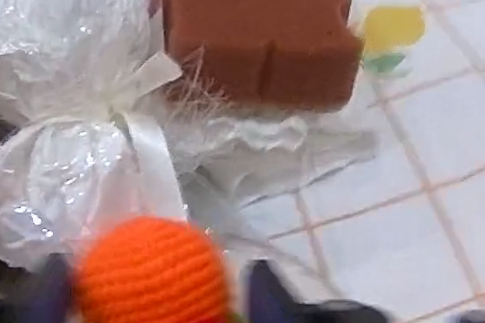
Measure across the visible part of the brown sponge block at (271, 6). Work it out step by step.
Actual size ≈ 6.5 cm
Opposite edges: (163, 1), (347, 11)
Size in the image = √((347 - 163)² + (11 - 1)²) = 184 px
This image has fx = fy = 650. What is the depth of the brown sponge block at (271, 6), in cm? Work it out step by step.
Depth = focal length × actual size / size in the image = 650 × 6.5 / 184 = 23.0 cm
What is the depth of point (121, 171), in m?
0.190
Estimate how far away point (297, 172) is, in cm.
25.0
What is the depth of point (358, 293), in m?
0.212
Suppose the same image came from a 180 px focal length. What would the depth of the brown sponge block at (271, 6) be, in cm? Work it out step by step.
Depth = focal length × actual size / size in the image = 180 × 6.5 / 184 = 6.4 cm
